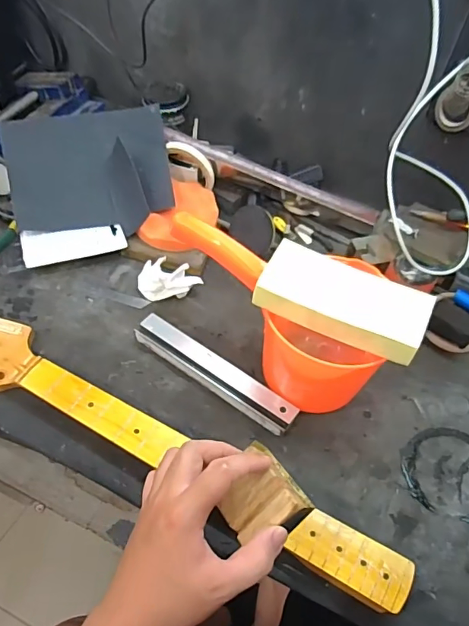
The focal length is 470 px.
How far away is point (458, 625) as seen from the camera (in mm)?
422

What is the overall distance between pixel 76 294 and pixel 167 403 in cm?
21.4

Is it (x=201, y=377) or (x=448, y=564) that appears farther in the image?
(x=201, y=377)

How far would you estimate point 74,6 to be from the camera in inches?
32.97

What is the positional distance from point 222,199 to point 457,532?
56.2cm

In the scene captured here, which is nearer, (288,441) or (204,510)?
(204,510)

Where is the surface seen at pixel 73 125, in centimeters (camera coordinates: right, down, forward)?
(-23.3, -25.7, 74.5)

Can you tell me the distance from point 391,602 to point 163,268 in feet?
1.60

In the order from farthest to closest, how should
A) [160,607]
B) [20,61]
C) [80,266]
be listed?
[20,61]
[80,266]
[160,607]

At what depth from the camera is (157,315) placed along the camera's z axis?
24.38 inches

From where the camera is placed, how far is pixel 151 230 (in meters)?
0.70

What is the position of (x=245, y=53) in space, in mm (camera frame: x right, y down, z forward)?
(15, -353, 757)

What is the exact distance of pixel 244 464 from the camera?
0.35m

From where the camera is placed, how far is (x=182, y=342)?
0.60 meters

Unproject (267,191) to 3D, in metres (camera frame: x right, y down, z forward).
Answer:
(0.051, -0.179, 0.795)

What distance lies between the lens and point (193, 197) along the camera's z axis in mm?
744

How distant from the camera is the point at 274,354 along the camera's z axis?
0.55m

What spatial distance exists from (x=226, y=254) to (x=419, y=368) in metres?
0.30

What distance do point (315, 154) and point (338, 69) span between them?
4.50 inches

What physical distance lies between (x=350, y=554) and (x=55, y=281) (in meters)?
0.52

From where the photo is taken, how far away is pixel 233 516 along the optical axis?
0.37m

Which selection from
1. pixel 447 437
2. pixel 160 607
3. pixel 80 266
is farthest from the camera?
pixel 80 266
